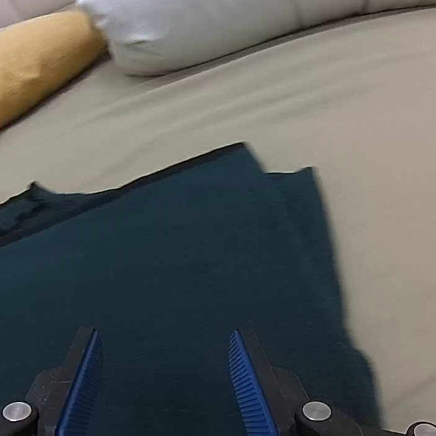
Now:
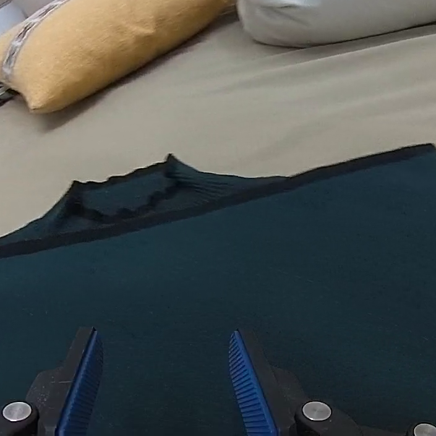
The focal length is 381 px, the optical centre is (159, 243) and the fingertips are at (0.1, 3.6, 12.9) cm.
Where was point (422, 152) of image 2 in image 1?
[231, 150]
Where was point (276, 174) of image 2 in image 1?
[111, 187]
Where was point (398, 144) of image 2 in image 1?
[212, 147]
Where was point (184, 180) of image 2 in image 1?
[43, 202]
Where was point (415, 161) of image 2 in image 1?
[222, 159]
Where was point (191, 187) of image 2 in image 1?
[48, 206]
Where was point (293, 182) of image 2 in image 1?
[121, 191]
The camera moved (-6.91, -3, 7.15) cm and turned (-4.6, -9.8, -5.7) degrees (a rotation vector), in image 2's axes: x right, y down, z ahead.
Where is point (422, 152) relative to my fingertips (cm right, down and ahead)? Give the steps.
In image 1: (231, 150)
Lens distortion: too large to triangulate
Depth ≈ 23.3 cm
Right of the camera ≈ 20.1 cm
Down from the camera ≈ -6.9 cm
Offset = (right, down, depth) - fingertips = (20.1, -6.9, 23.3) - (0.1, 3.6, 12.9) = (20.0, -10.5, 10.4) cm
Between the fingers? no
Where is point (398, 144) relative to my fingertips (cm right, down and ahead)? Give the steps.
In image 1: (212, 147)
Lens distortion: too large to triangulate
Depth ≈ 26.0 cm
Right of the camera ≈ 19.6 cm
Down from the camera ≈ -8.1 cm
Offset = (right, down, depth) - fingertips = (19.6, -8.1, 26.0) - (0.1, 3.6, 12.9) = (19.5, -11.7, 13.1) cm
Between the fingers? no
